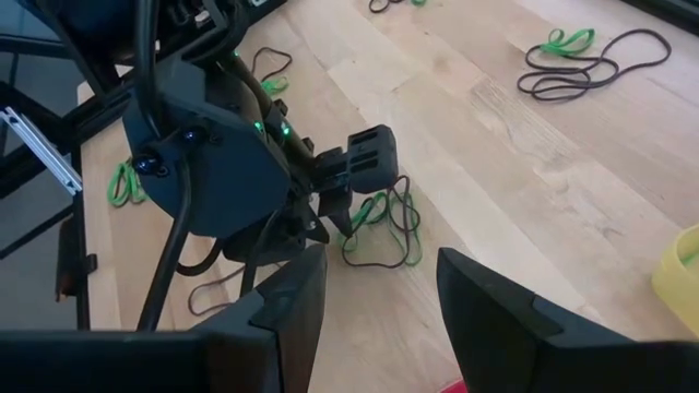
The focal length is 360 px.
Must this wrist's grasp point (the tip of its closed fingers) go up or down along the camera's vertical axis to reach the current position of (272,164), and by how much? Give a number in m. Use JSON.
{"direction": "up", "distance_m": 0.035}

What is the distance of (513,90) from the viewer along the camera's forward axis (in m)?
0.38

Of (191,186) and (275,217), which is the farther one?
(275,217)

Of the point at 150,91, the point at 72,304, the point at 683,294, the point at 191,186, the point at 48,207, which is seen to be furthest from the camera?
the point at 48,207

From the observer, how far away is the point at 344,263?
35.5cm

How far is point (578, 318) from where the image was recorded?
0.07m

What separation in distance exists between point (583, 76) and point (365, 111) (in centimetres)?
23.3

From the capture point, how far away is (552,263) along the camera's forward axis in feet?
0.96

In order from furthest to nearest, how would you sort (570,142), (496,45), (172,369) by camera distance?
(496,45) → (570,142) → (172,369)

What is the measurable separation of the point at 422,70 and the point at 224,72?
30.2cm

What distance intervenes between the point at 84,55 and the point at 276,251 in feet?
0.50

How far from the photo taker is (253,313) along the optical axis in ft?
0.21

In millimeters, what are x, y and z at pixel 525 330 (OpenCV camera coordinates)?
(31, 23, 62)

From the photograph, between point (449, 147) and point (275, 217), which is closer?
point (275, 217)

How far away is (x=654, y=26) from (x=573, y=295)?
29.4 centimetres

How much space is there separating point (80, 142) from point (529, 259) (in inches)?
28.30

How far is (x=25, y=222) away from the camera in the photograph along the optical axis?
6.889ft

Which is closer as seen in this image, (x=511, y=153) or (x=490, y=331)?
(x=490, y=331)

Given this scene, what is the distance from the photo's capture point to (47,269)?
6.033 ft

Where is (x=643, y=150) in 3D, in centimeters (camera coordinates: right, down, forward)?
(25.8, -4.2, 30.8)

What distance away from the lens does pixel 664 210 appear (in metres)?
0.28

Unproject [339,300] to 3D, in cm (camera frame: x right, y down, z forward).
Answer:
(-1.1, 9.8, 33.9)

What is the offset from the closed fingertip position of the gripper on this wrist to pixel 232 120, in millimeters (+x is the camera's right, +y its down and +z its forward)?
(-63, -53, 48)

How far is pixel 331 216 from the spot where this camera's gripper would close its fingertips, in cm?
20.5

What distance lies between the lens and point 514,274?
0.981 ft

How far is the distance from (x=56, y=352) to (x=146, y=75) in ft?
0.46

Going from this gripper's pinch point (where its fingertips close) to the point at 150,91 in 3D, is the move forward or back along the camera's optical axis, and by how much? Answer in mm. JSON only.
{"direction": "forward", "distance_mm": 35}
